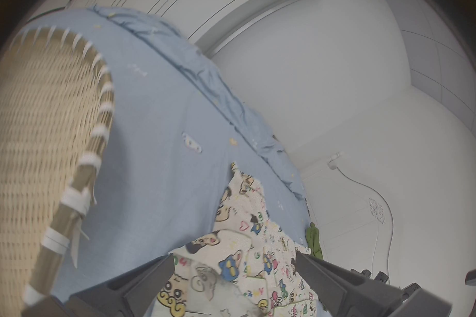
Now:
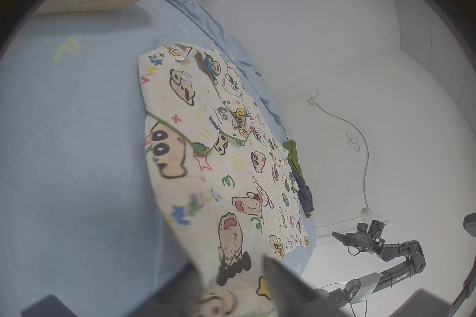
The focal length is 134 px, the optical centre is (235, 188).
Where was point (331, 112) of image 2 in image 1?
[354, 177]
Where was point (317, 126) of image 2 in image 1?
[339, 195]
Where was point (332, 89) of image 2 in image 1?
[353, 150]
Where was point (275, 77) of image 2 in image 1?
[294, 138]
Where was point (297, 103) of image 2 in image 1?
[318, 167]
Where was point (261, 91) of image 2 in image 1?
[283, 174]
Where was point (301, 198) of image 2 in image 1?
[320, 297]
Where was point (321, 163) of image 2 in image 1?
[344, 239]
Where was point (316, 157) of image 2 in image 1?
[339, 231]
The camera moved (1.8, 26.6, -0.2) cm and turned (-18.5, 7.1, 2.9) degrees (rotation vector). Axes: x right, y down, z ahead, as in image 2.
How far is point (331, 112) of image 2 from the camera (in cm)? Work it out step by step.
Same point in image 1: (354, 177)
Lens distortion: too large to triangulate
Depth ≈ 100.8 cm
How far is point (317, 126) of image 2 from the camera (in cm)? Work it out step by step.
Same point in image 1: (339, 195)
Lens distortion: too large to triangulate
Depth ≈ 107.8 cm
